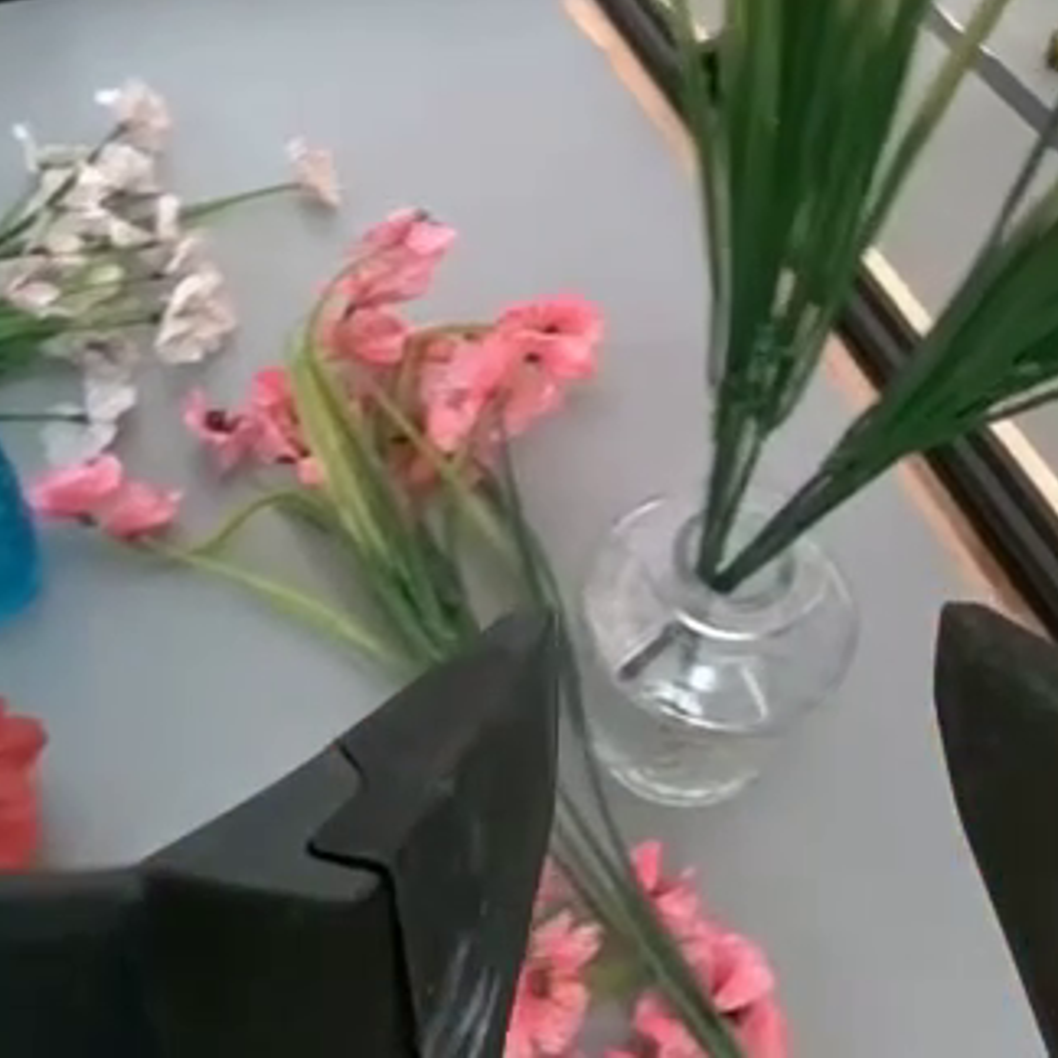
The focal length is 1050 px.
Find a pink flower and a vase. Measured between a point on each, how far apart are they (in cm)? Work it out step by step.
Pink flower: at (73, 488), depth ≈ 33.5 cm
Vase: at (713, 664), depth ≈ 26.2 cm
Gap in the image plane ≈ 20.5 cm
Depth gap = 33.5 - 26.2 = 7.3 cm
Distance = sqrt(gap in the image plane^2 + depth gap^2) = sqrt(20.5^2 + 7.3^2) = 21.8 cm
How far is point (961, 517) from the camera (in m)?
0.395
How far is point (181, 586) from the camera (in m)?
0.344
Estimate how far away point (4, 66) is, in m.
0.491
